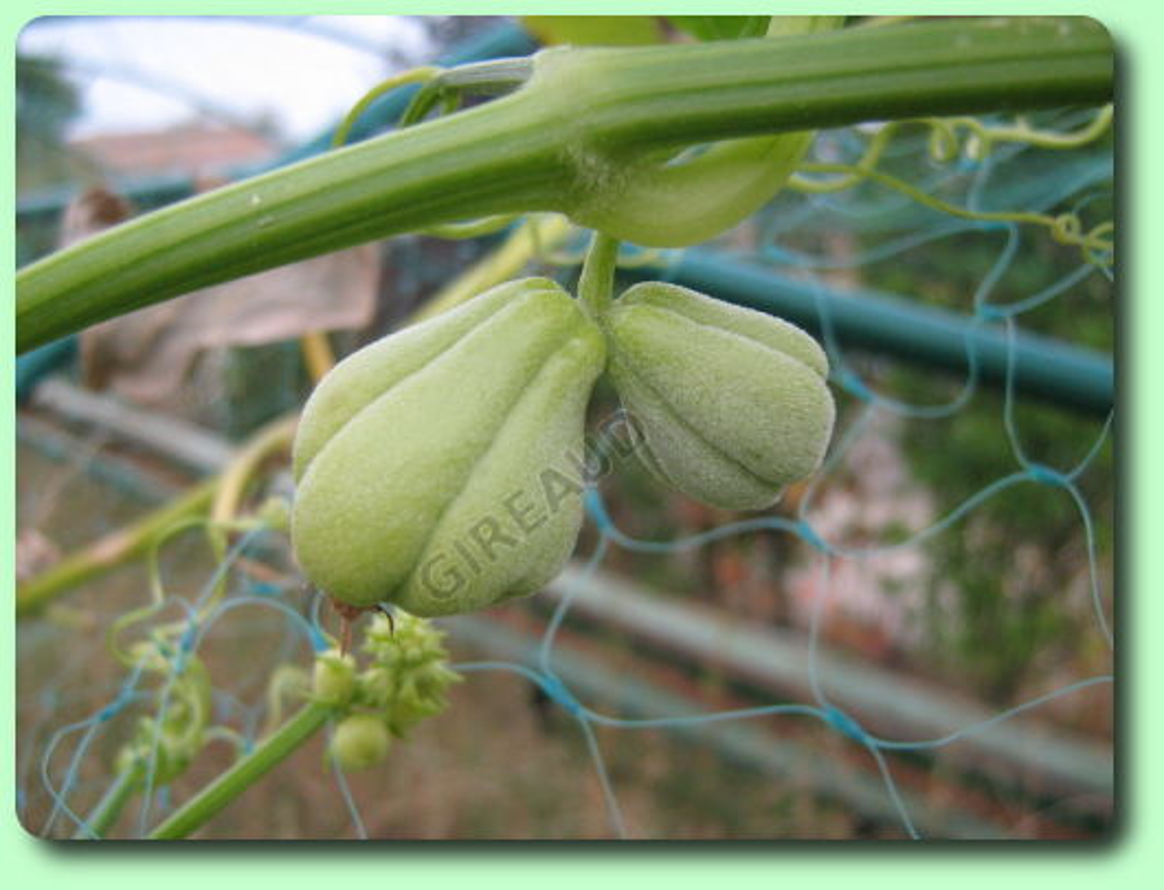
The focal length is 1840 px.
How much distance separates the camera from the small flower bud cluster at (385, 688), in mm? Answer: ~288 millimetres.
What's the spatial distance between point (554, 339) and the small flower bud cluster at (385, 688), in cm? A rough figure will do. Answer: ~8 centimetres.
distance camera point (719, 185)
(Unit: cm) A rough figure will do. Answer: ~23 centimetres.
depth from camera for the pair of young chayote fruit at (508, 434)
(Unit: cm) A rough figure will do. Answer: ~23 centimetres.
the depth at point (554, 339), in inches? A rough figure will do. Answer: ~9 inches.
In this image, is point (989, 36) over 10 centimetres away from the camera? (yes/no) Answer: Yes.
